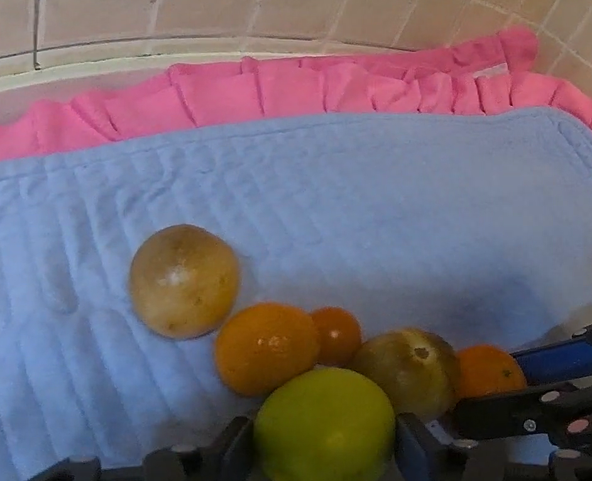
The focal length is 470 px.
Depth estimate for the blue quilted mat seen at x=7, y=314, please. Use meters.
0.162
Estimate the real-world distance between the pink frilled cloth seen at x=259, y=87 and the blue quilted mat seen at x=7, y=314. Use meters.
0.218
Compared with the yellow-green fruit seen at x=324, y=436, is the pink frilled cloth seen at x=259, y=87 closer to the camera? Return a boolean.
false
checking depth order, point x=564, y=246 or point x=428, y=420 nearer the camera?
point x=428, y=420
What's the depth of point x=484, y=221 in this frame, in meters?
0.308
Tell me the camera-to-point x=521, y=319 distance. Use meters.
0.253
